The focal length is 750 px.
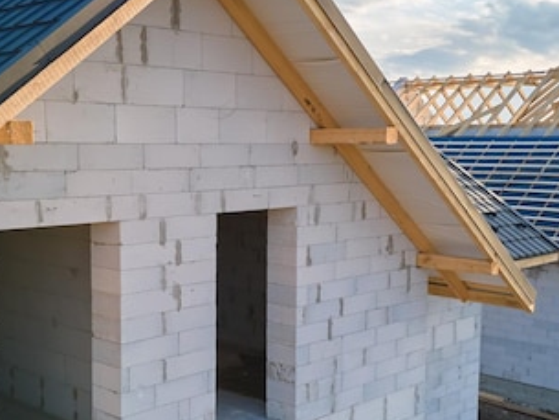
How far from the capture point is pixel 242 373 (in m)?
9.47

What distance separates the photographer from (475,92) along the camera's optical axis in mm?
22541

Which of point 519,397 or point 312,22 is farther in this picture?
point 519,397

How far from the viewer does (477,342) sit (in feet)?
36.4

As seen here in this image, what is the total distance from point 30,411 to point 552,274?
12.0 meters

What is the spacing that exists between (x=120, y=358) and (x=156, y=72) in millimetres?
2154

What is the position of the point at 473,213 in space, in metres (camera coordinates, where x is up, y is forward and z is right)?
(-0.03, 7.28, 1.85)

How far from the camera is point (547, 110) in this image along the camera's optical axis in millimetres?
20254

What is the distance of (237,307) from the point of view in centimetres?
1138

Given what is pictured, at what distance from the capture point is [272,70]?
6.41m

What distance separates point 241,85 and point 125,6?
6.63ft

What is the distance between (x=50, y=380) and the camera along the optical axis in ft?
24.7

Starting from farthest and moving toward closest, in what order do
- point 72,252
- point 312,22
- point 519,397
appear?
point 519,397 > point 72,252 > point 312,22

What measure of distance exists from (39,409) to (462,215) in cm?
471

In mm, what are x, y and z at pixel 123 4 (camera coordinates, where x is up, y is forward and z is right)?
(1189, 4238, -903)

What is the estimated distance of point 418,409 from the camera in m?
8.61

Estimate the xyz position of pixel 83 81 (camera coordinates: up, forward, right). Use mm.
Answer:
(885, 5037, -1353)

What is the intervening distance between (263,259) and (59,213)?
20.0 feet

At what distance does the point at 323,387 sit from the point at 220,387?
5.16ft

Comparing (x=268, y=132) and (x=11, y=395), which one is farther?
(x=11, y=395)

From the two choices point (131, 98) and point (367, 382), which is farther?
point (367, 382)

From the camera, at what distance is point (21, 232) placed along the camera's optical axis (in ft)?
25.4

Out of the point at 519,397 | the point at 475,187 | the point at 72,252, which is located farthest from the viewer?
the point at 519,397
